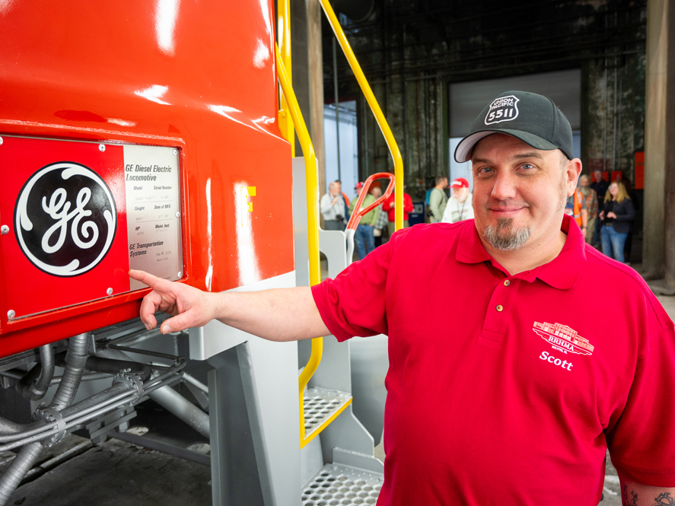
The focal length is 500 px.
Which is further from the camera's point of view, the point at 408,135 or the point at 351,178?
the point at 351,178

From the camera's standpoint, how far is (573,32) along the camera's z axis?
12167mm

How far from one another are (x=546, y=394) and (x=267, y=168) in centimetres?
90

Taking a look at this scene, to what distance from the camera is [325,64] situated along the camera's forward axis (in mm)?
15878

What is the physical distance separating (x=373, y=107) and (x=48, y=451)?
8.66 feet

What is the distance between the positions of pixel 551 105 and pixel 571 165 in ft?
0.57

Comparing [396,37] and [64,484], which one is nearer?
[64,484]

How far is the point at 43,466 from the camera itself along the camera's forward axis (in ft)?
9.15

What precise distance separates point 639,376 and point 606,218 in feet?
26.6

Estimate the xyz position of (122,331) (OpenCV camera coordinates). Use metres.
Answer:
(-0.57, 0.21, 1.35)

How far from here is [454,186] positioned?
6329mm

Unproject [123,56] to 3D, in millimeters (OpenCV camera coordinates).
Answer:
(-411, -378, 978)

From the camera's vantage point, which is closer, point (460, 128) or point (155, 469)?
point (155, 469)

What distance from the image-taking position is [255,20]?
4.49ft

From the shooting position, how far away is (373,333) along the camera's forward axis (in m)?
1.44

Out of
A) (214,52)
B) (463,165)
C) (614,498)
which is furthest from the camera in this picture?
(463,165)

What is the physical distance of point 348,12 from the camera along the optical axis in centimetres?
1311

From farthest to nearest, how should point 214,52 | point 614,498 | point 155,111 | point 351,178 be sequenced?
point 351,178, point 614,498, point 214,52, point 155,111

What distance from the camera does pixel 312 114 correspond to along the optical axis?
1028cm

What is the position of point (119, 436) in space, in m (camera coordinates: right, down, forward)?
(-1.17, 0.98, 2.73)

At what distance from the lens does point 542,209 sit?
1.18 m

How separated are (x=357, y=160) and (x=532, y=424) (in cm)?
1557

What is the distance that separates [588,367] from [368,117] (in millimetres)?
14168
